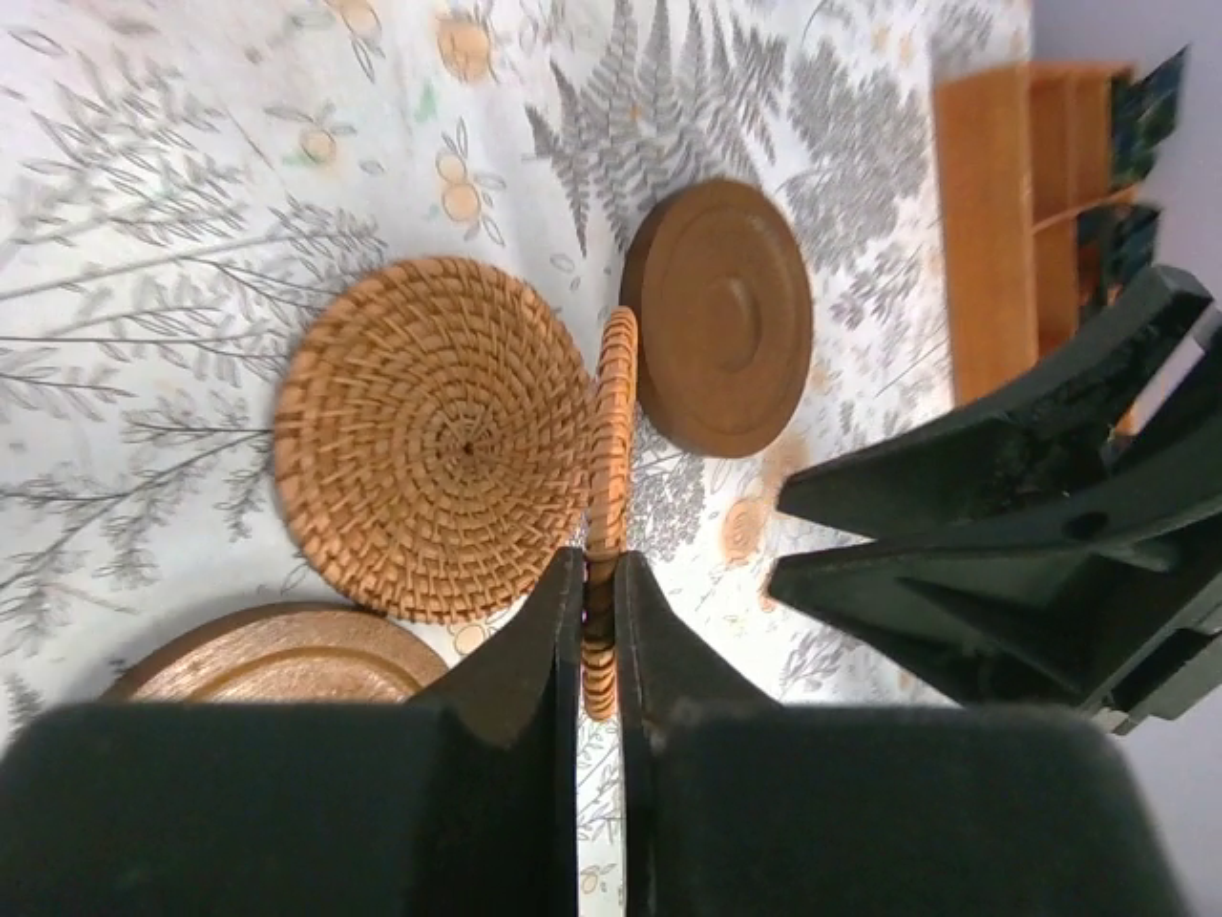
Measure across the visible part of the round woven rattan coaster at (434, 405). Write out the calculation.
True size ≈ 10.2 cm
Edge pixels: (426, 619), (438, 258)
Size in the image = √((438 − 426)² + (619 − 258)²) = 361 px
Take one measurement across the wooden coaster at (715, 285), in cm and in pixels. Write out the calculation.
True size ≈ 10.6 cm
Edge pixels: (695, 185), (744, 454)
Size in the image = √((744 − 695)² + (454 − 185)²) = 273 px
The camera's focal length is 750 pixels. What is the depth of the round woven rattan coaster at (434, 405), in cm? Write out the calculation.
Distance from the camera = focal length × true size ÷ size in the image = 750 × 10.2 ÷ 361 = 21.2 cm
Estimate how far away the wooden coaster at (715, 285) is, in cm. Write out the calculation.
Distance from the camera = focal length × true size ÷ size in the image = 750 × 10.6 ÷ 273 = 29.1 cm
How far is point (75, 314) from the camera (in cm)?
15.5
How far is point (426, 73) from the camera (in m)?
0.206
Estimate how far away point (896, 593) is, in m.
0.195
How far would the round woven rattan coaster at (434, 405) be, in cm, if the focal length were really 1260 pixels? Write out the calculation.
Distance from the camera = focal length × true size ÷ size in the image = 1260 × 10.2 ÷ 361 = 35.6 cm
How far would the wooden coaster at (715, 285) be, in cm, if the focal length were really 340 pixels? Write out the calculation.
Distance from the camera = focal length × true size ÷ size in the image = 340 × 10.6 ÷ 273 = 13.2 cm
